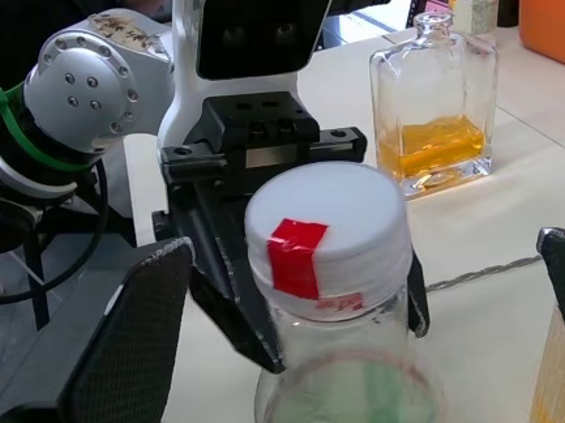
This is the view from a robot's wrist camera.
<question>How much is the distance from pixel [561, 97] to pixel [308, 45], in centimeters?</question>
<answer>46.2 cm</answer>
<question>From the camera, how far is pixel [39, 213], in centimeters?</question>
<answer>32.2 cm</answer>
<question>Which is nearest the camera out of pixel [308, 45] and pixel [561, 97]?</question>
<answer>pixel [308, 45]</answer>
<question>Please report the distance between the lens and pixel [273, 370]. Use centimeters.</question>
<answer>14.0 cm</answer>
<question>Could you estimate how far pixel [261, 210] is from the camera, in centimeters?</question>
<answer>11.4 cm</answer>
